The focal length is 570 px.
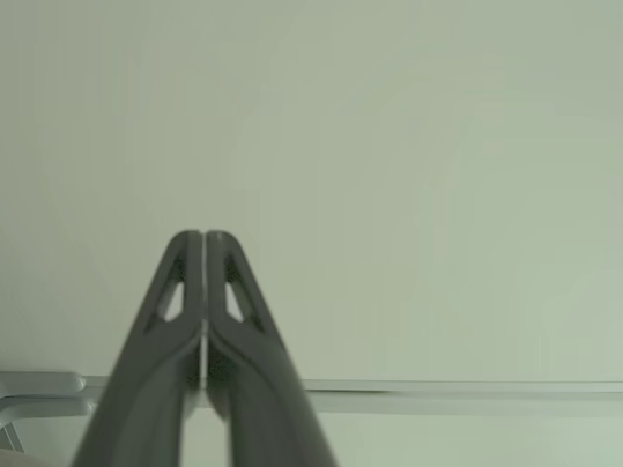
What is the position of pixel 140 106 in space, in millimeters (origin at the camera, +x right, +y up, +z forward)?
(-185, 140, 595)

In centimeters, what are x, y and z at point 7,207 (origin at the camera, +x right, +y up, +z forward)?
(-38.4, 3.3, 66.1)

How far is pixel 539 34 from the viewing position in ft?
1.901

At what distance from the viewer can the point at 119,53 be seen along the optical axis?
55.4 centimetres

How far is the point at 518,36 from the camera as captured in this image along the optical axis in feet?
1.900

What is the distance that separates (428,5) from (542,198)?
0.272 meters

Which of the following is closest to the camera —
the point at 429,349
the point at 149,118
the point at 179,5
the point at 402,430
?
the point at 179,5

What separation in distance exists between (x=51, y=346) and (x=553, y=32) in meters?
0.772

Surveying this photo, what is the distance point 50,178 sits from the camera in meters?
0.641

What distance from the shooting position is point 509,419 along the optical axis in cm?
94.3

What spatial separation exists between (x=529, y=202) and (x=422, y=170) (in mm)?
132

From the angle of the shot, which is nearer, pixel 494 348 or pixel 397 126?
pixel 397 126

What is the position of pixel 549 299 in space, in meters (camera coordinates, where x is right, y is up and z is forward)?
(0.302, -0.085, 0.805)

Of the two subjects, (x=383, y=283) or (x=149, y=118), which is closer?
(x=149, y=118)

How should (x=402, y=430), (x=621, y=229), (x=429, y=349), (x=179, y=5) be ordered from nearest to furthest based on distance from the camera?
(x=179, y=5) → (x=621, y=229) → (x=429, y=349) → (x=402, y=430)

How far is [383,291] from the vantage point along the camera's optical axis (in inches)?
30.97

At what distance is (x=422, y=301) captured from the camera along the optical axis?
31.49 inches

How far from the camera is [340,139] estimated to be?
2.096 ft

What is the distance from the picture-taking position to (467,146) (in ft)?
2.144

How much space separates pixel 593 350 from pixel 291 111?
0.565 metres

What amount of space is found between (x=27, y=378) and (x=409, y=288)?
621mm

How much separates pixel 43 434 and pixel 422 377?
0.673 meters
